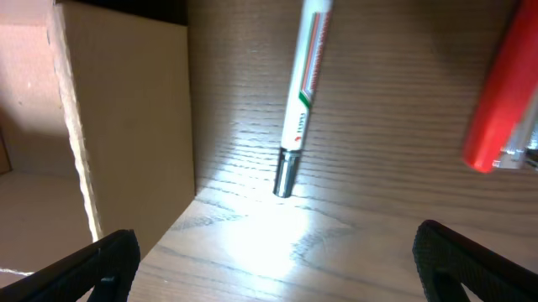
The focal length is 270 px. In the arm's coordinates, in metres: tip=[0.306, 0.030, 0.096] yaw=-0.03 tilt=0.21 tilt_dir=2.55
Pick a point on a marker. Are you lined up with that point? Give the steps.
Marker: at (316, 17)
Spot straight below the gripper: (293, 155)
Error right in the picture ~ 0.010 m
Error up in the picture ~ 0.086 m
Picture right, in the arm's axes = (cos(yaw), sin(yaw)) = (cos(-0.03), sin(-0.03)) = (1.000, -0.030)
Picture up, in the arm's axes = (-sin(yaw), cos(yaw)) = (0.030, 1.000)
Move = error right * picture right + error up * picture up = 0.010 * (1.000, -0.030) + 0.086 * (0.030, 1.000) = (0.013, 0.086) m
Target = tip + move = (0.306, 0.030) + (0.013, 0.086) = (0.319, 0.116) m
Length of the move = sqrt(0.013**2 + 0.086**2) = 0.087 m
Lined up (within 0.02 m)? 0.087 >= 0.02, so no
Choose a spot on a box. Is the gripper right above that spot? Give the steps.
Box: at (97, 175)
Spot straight below the gripper: (293, 155)
Error right in the picture ~ -0.082 m
Error up in the picture ~ 0.013 m, after correcting for the viewing angle (in raw pixels, the point is below the landing spot)
Picture right, in the arm's axes = (cos(yaw), sin(yaw)) = (cos(-0.03), sin(-0.03)) = (1.000, -0.030)
Picture up, in the arm's axes = (-sin(yaw), cos(yaw)) = (0.030, 1.000)
Move = error right * picture right + error up * picture up = -0.082 * (1.000, -0.030) + 0.013 * (0.030, 1.000) = (-0.082, 0.015) m
Target = tip + move = (0.306, 0.030) + (-0.082, 0.015) = (0.224, 0.045) m
Length of the move = sqrt((-0.082)**2 + 0.015**2) = 0.083 m
Lined up (within 0.02 m)? 0.083 >= 0.02, so no
